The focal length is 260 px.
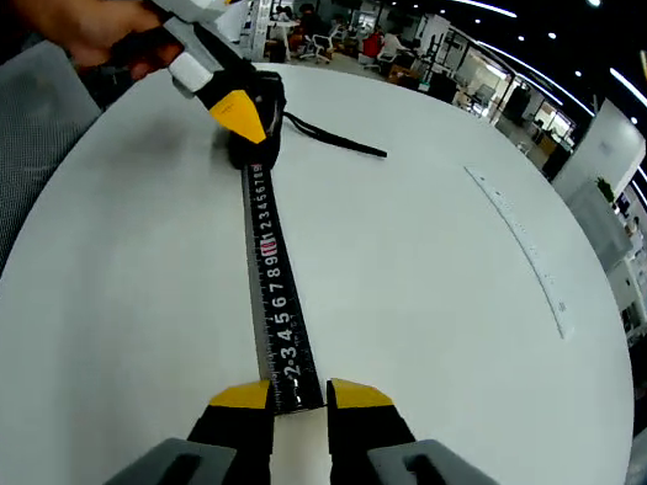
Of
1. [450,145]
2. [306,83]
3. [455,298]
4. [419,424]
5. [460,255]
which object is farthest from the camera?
[306,83]

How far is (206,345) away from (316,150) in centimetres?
22.1

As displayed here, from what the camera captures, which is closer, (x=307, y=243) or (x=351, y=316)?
(x=351, y=316)

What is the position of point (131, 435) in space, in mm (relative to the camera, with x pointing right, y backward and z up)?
(-96, -77, -97)

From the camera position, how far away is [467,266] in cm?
20.9

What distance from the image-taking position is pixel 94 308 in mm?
112

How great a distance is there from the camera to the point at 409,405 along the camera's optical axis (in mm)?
125

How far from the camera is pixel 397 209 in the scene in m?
0.233

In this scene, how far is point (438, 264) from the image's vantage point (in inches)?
7.93

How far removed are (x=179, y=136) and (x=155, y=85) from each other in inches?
11.40

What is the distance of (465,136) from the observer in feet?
1.570

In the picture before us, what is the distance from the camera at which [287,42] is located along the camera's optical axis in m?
3.044

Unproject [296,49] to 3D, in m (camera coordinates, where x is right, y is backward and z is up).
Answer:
(-0.357, -3.342, 3.122)

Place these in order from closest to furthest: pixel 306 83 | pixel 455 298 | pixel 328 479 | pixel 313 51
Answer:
pixel 328 479 < pixel 455 298 < pixel 306 83 < pixel 313 51

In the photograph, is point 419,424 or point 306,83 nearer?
point 419,424

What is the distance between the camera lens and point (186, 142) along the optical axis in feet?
0.796

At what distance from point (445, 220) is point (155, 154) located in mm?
304

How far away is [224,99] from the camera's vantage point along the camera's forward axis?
161 millimetres

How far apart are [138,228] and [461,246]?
0.906 ft

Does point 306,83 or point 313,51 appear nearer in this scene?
point 306,83

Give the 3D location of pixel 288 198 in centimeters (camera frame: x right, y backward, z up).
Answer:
(-2.8, -21.0, 3.6)

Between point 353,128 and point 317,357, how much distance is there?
300 mm

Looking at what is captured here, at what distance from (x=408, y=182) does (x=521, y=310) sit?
18.0cm
